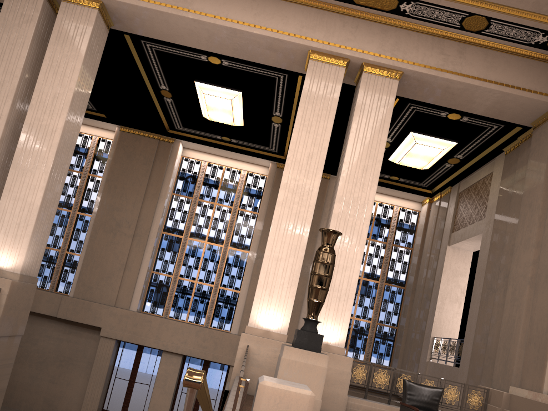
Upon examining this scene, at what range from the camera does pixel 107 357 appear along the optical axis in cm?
1419

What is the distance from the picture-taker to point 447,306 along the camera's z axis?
13.3m

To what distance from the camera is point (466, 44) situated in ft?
31.5

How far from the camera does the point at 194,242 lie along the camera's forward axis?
16.1m

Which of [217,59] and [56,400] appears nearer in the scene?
[217,59]

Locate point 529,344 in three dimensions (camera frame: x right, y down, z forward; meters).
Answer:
(4.48, 2.43, 8.37)

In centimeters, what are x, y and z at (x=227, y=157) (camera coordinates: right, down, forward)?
(-157, -159, 1674)

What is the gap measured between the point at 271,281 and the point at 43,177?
14.6ft

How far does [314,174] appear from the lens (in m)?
9.05

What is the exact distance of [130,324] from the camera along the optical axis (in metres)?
14.4

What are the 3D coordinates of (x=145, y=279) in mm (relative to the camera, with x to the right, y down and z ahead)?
(-4038, 2311, 15227)

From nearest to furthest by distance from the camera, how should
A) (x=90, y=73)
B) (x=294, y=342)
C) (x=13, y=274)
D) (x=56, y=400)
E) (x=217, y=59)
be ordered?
(x=294, y=342) < (x=13, y=274) < (x=90, y=73) < (x=217, y=59) < (x=56, y=400)

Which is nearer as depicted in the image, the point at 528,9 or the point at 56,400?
the point at 528,9

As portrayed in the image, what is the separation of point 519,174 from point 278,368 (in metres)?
7.05

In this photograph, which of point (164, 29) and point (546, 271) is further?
point (164, 29)

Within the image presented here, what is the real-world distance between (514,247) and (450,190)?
525 centimetres

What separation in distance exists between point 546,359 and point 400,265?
839 centimetres

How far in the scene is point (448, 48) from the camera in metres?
9.55

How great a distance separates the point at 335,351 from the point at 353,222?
7.62 feet

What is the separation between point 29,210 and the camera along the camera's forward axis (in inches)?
342

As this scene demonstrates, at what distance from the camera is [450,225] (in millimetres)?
13912

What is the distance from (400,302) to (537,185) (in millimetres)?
7450

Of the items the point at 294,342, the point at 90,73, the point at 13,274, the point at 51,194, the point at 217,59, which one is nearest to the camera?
the point at 294,342
